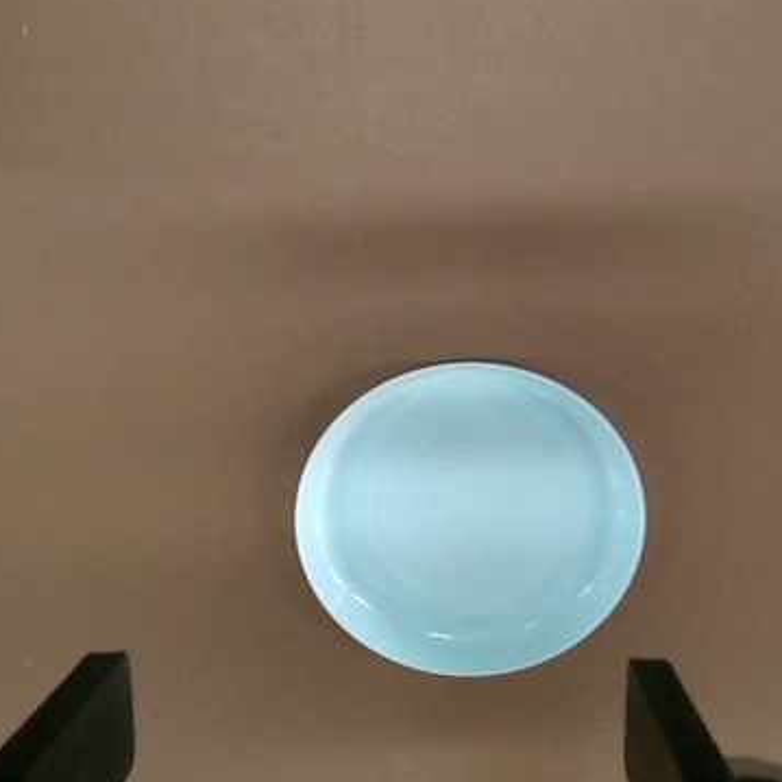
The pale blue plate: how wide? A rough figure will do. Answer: Roughly 19 cm
